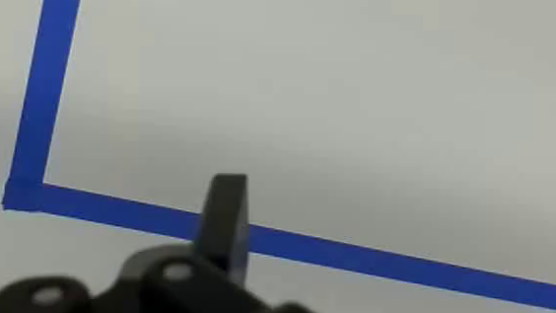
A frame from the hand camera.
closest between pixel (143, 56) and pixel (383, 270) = pixel (143, 56)
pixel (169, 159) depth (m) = 0.540
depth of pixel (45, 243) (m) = 0.556
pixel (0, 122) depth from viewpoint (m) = 0.519
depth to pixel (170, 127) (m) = 0.531
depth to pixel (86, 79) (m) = 0.513
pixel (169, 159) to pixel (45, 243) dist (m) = 0.114
